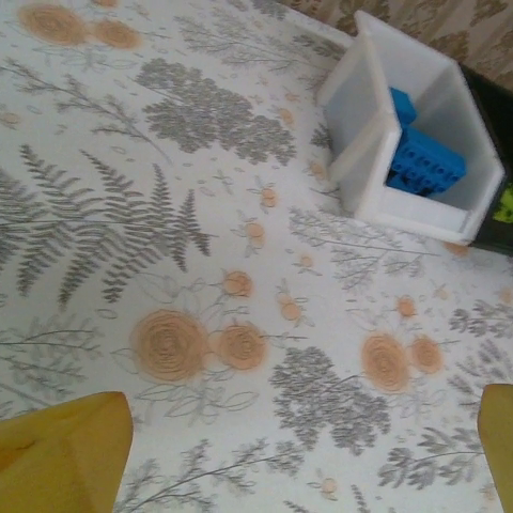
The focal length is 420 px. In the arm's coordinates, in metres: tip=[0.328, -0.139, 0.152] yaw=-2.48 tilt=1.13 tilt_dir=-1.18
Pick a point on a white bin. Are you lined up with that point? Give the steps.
White bin: at (370, 61)
Going straight down, the gripper lands at: (160, 476)
Error right in the picture ~ 0.089 m
Error up in the picture ~ 0.282 m
Picture right, in the arm's axes = (cos(yaw), sin(yaw)) = (cos(-2.48), sin(-2.48)) = (-0.789, -0.614)
Picture up, in the arm's axes = (-sin(yaw), cos(yaw)) = (0.614, -0.789)
Move = error right * picture right + error up * picture up = 0.089 * (-0.789, -0.614) + 0.282 * (0.614, -0.789) = (0.103, -0.277) m
New position = tip + move = (0.328, -0.139) + (0.103, -0.277) = (0.431, -0.416) m
Length of the move = sqrt(0.103**2 + (-0.277)**2) = 0.296 m
Lined up (within 0.02 m)? 0.296 >= 0.02, so no
